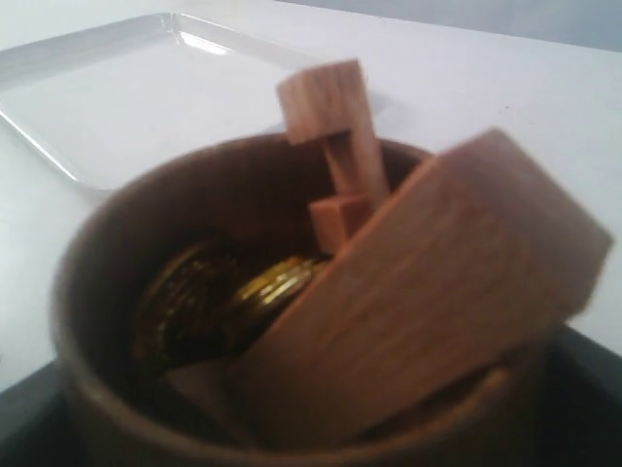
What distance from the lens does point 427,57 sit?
37.0 centimetres

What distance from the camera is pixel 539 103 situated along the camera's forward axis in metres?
0.298

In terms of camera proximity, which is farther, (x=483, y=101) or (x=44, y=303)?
(x=483, y=101)

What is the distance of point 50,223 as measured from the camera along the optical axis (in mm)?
200

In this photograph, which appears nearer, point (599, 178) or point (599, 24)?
point (599, 178)

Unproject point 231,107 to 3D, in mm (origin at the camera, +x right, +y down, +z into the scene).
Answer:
(-48, -64, 296)

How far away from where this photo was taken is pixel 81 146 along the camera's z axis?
0.255 m

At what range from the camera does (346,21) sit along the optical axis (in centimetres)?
46.3

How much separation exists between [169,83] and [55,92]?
0.072 meters

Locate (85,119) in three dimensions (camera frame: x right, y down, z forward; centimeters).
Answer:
(-13.2, -5.4, 28.3)

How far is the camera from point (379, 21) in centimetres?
46.0

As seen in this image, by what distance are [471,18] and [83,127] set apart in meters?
0.352

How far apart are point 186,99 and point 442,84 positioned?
0.557 ft

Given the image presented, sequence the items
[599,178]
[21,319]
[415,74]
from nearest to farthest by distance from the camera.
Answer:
1. [21,319]
2. [599,178]
3. [415,74]

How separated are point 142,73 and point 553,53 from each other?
1.022ft

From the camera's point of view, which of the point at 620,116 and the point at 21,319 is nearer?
the point at 21,319

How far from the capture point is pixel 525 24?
42.4 cm

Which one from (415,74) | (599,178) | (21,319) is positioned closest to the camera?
(21,319)

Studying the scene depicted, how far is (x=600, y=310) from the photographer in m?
0.159

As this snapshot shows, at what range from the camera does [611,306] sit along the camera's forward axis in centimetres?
16.0

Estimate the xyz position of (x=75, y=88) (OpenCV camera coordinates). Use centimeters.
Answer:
(-15.6, -8.2, 32.2)

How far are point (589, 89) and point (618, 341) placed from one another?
0.223 meters

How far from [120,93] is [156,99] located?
2.8 centimetres
